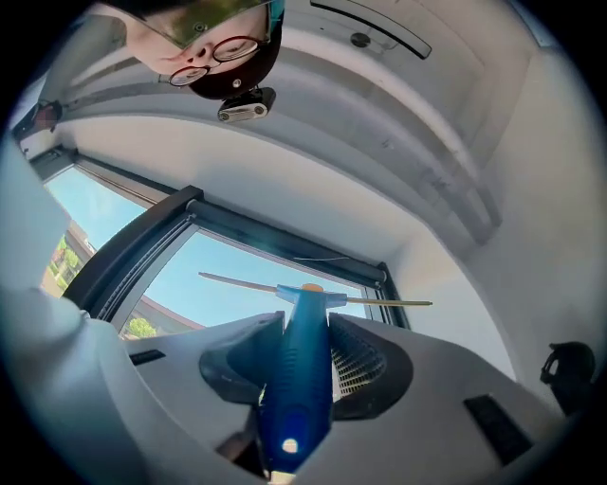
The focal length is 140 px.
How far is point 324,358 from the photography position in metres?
0.082

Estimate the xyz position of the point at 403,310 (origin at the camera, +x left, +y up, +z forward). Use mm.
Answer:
(-383, -264, 468)

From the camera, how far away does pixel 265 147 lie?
35.1 centimetres

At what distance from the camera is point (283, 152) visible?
36.0 cm

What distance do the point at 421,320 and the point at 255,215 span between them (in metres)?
0.693

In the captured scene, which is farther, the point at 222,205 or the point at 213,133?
the point at 222,205

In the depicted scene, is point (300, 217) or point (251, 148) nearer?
point (251, 148)

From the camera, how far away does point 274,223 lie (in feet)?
1.663

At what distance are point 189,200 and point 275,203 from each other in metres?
0.315

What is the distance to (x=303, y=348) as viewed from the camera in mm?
88

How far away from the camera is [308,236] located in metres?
0.537

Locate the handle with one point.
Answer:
(300, 374)

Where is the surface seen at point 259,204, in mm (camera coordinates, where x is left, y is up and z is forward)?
(157, 132, 463)

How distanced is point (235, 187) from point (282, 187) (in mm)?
158

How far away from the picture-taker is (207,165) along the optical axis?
0.376m

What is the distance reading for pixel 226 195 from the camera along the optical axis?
445mm

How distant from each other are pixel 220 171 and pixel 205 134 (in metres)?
0.129
